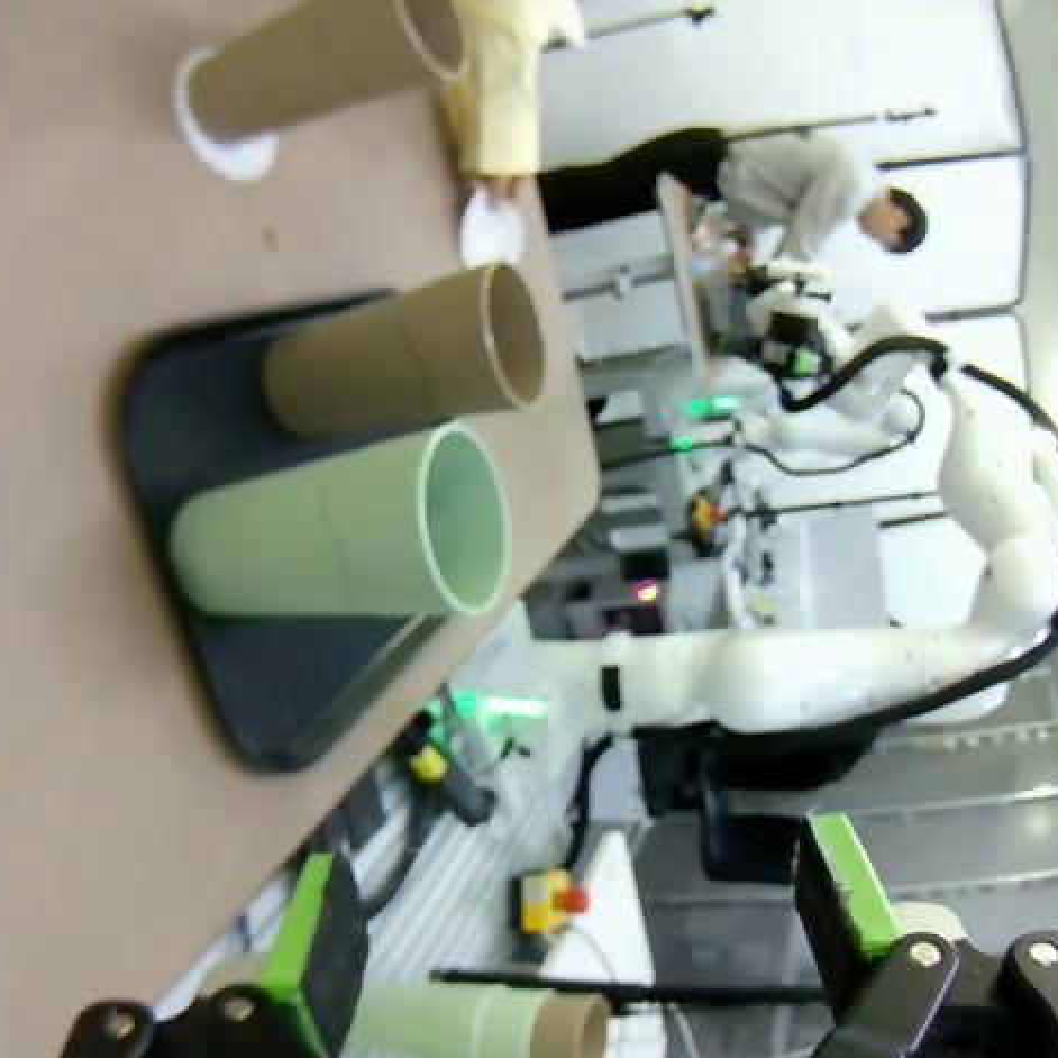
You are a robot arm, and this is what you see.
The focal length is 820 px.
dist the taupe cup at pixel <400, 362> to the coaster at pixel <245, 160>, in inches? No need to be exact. Around 8 in, point to point.
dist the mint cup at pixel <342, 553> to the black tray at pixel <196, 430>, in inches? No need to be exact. Around 6 in, point to point.
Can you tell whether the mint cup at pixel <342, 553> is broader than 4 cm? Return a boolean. true
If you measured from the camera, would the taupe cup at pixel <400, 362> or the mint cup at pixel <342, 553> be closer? The mint cup, it seems.
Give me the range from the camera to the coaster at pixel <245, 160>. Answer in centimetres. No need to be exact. Roughly 47 cm.
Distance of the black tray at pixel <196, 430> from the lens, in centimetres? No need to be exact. 43 cm from the camera.
